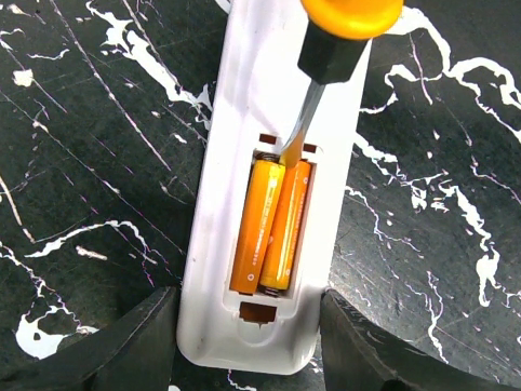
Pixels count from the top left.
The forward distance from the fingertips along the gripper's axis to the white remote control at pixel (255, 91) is 43 mm.
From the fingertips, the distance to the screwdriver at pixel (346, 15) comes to 99 mm.
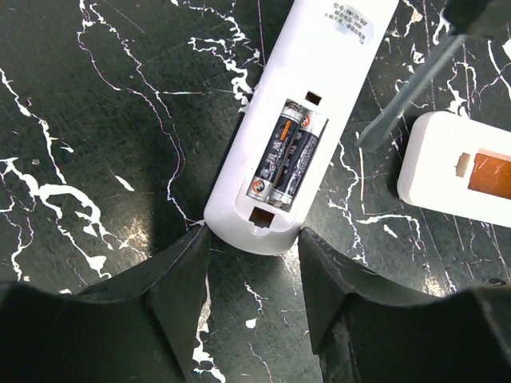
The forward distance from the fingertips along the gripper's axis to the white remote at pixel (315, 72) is 44 mm.
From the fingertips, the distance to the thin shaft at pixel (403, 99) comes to 107 mm.
